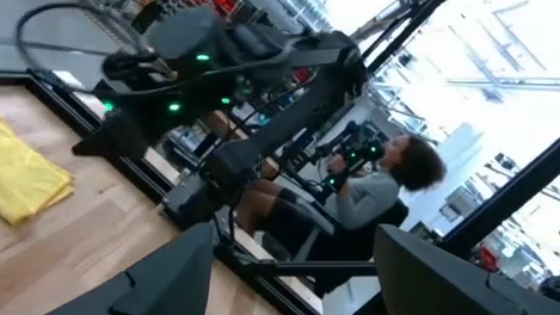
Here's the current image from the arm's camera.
Prompt: Quick sanity check: the point at <546, 85> more than 300 in out from the camera?
A) No
B) Yes
Response: A)

Prompt: Give me the depth of the point at <442, 104>.
A) 169.7 in
B) 117.4 in
C) 245.3 in
Response: A)

Prompt: What is the depth separation between the point at <153, 70> and the point at <147, 205>, the farther of the two?
A) 9.4 in
B) 14.1 in
Response: A)

Prompt: What is the depth value of the point at <471, 129>?
A) 152.1 in
B) 99.3 in
Response: A)

Prompt: how far away is the point at <49, 267> from the camera in this shot
A) 15.6 in
B) 7.4 in
Response: A)

Prompt: Work out how far the point at <29, 100> is from the camera's viewpoint.
A) 50.9 in
B) 24.4 in
Response: B)

